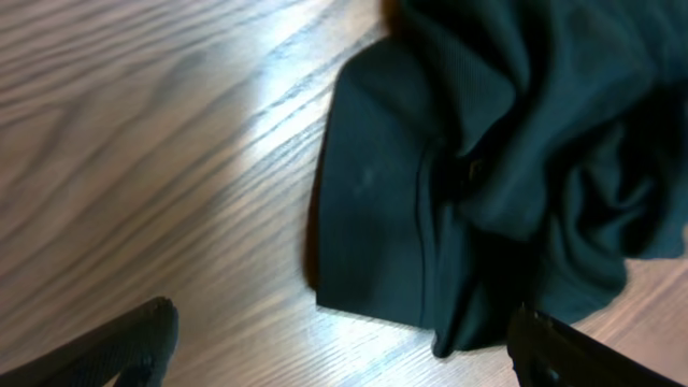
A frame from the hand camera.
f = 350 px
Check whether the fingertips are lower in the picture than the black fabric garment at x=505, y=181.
Yes.
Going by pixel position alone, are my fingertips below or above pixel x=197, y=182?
Below.
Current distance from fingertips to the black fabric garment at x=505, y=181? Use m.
0.107m.
